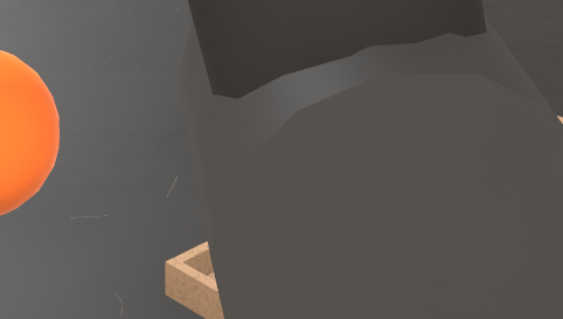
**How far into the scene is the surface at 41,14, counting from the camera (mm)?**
820 millimeters

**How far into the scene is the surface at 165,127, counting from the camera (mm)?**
693 millimeters

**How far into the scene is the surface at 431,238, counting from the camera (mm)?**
223 millimeters

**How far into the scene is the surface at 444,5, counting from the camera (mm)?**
221 millimeters

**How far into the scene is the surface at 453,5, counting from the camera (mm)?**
222 millimeters

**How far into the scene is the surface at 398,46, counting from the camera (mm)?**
217 millimeters

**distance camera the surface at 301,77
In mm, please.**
217 millimeters

